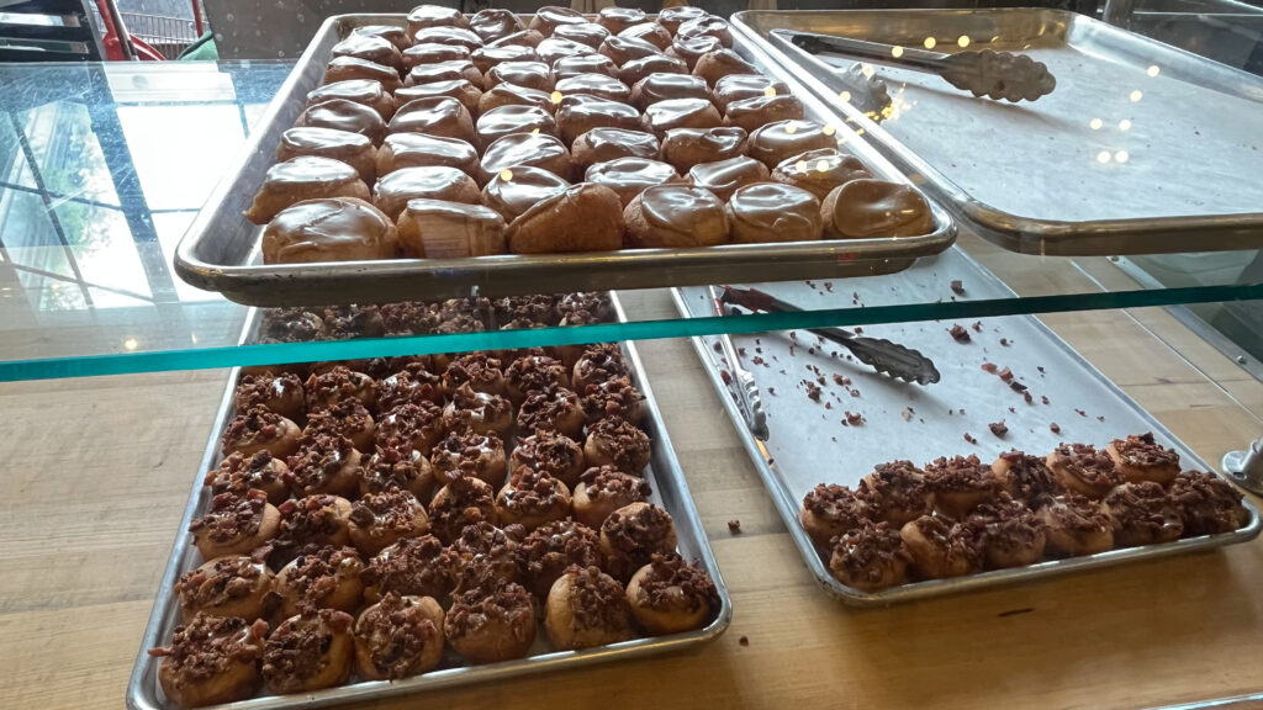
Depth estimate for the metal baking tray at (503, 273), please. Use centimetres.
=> 58.5 centimetres
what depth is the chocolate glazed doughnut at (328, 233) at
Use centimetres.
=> 59.8 centimetres
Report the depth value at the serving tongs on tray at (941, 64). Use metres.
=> 1.061 metres
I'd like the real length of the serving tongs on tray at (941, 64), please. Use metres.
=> 0.296 metres
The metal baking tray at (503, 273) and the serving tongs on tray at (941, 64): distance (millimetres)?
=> 670 millimetres
